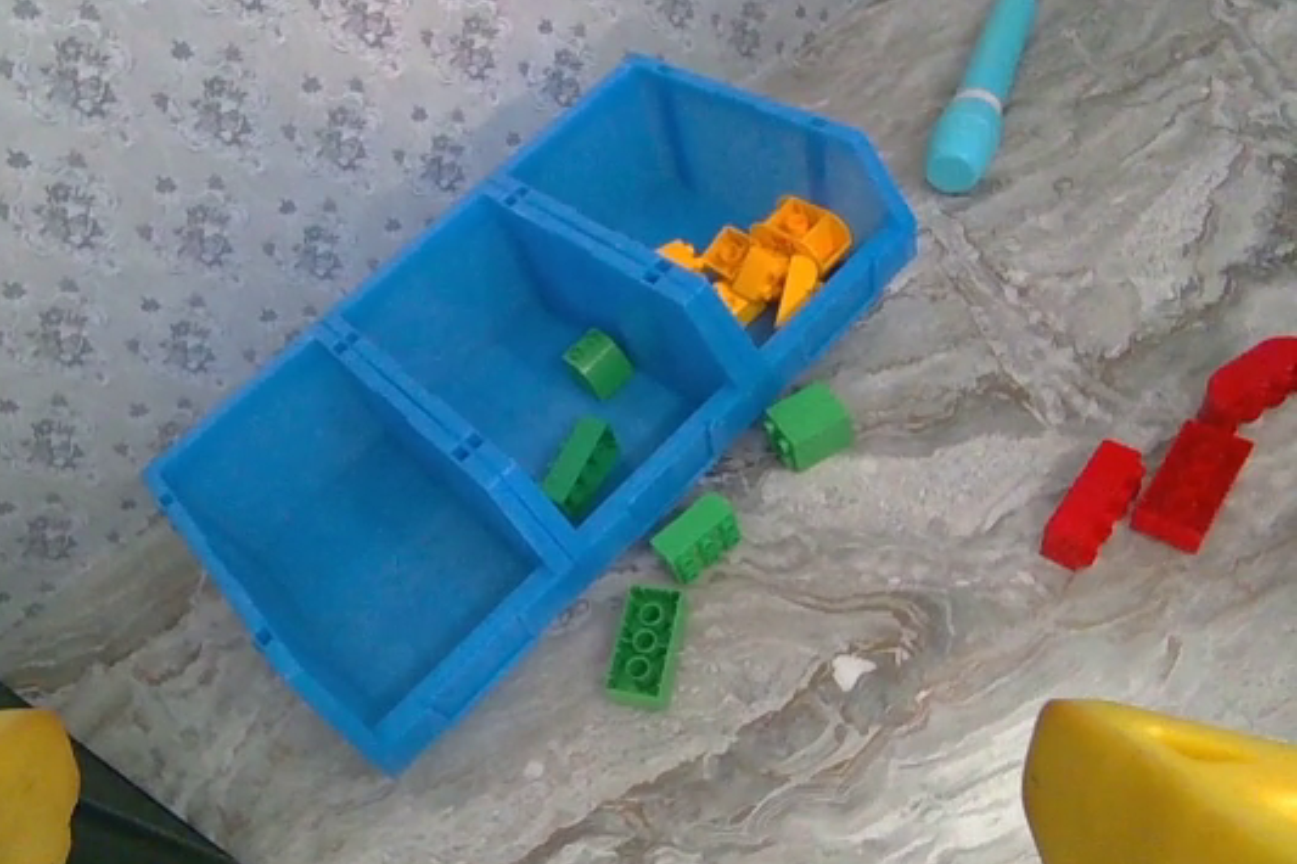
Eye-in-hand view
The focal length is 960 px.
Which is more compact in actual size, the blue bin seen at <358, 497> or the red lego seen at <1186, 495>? The red lego
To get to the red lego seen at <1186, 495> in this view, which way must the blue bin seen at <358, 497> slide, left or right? Right
